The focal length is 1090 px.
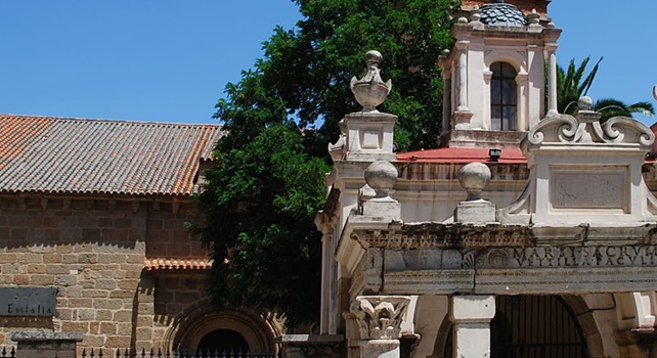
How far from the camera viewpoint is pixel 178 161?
1232 inches

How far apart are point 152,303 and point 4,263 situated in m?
3.88

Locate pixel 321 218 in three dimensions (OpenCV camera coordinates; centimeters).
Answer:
(-10, 64, 1773)

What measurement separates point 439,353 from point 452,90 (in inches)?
195

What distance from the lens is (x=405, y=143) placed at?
20831 millimetres

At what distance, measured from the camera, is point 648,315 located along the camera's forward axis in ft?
47.1

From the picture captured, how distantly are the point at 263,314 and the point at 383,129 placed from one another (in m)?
14.7

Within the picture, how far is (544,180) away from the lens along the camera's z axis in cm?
1191

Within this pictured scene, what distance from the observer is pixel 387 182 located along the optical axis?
38.6ft

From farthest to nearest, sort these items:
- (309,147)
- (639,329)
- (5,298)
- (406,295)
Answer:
(5,298) > (309,147) > (639,329) > (406,295)

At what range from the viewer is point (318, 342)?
15.0 meters

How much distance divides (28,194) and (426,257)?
18826 millimetres

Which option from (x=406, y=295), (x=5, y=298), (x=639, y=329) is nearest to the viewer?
(x=406, y=295)

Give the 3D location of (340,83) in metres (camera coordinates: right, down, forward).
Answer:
(0.24, -1.97, 22.42)

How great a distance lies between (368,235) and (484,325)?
1.59 meters

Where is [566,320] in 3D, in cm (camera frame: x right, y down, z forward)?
(347, 208, 1572)

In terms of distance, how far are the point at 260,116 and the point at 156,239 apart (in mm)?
8054

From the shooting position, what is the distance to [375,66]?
49.0ft

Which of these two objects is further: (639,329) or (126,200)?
(126,200)

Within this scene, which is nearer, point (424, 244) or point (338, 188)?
point (424, 244)

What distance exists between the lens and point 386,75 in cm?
2230

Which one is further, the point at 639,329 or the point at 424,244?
the point at 639,329

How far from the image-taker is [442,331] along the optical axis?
1483cm
